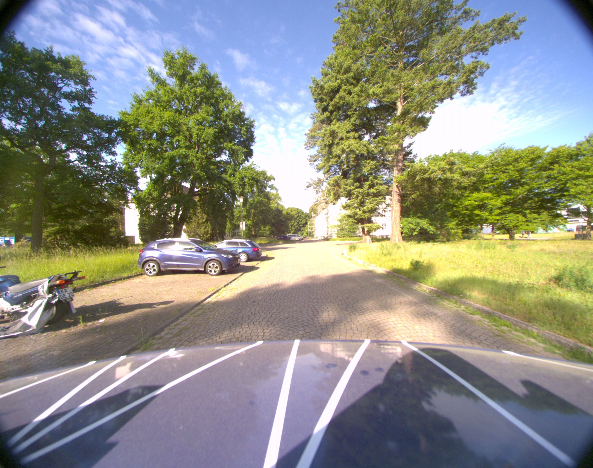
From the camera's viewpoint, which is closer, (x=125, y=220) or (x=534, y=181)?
(x=534, y=181)

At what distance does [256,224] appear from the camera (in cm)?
6207

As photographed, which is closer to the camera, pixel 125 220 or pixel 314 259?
pixel 314 259

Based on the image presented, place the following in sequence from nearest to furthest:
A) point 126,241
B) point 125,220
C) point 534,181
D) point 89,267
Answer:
point 89,267
point 534,181
point 126,241
point 125,220

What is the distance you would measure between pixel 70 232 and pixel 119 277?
26505 mm

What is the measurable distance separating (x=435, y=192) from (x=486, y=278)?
1485 centimetres

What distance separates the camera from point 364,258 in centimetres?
1292

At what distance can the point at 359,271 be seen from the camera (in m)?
9.45

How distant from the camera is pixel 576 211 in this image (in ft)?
70.4

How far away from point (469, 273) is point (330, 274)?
466 centimetres

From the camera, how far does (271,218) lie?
75.7 m

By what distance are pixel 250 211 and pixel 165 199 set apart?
33219 mm

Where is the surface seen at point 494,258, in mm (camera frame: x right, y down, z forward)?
(8023, 913, 8509)

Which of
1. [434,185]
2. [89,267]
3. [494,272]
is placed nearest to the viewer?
[494,272]

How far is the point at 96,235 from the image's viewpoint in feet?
81.9

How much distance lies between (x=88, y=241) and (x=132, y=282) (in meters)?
23.9

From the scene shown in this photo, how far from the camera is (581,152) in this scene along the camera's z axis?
61.5 feet

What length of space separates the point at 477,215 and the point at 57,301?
36.7 m

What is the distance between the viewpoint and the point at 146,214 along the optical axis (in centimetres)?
3097

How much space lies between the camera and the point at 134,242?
49.3 m

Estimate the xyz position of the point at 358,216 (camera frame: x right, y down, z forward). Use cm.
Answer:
(597, -193, 2030)

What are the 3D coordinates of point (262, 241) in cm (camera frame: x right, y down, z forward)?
(-740, 110, 4421)

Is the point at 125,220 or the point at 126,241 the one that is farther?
the point at 125,220
